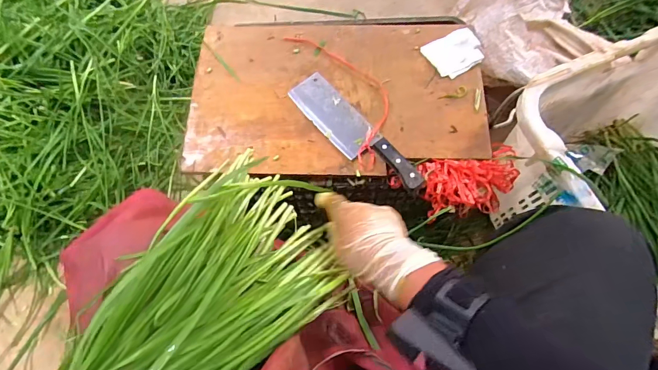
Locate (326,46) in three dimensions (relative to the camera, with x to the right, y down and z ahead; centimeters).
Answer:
(-0.4, -25.4, 69.3)

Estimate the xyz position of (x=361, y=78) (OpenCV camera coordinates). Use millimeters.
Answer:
(58, -188, 670)

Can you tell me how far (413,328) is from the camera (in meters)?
0.316

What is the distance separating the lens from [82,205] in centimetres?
84.3

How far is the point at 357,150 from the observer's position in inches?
24.04

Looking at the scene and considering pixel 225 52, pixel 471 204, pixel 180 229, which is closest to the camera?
pixel 180 229

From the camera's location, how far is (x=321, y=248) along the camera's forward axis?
440 mm

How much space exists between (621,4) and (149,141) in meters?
1.350

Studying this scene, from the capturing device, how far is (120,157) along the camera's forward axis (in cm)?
87.7

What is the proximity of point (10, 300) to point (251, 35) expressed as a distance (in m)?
0.763

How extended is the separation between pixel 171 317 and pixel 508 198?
634 mm

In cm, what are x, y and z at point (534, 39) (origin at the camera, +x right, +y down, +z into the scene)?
(48.5, -34.3, 89.1)

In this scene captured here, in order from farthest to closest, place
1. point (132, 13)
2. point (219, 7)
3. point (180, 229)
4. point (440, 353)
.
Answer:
1. point (219, 7)
2. point (132, 13)
3. point (180, 229)
4. point (440, 353)

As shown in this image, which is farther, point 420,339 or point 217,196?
point 217,196

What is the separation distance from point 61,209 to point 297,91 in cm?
59.9

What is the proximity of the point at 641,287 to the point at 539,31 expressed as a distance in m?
0.689

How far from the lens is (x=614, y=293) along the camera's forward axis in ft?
1.344

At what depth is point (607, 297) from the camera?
0.413m

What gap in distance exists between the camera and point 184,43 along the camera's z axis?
3.318ft

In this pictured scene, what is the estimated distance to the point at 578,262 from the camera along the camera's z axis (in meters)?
0.431

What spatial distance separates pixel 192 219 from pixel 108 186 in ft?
1.946

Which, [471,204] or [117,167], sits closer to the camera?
[471,204]
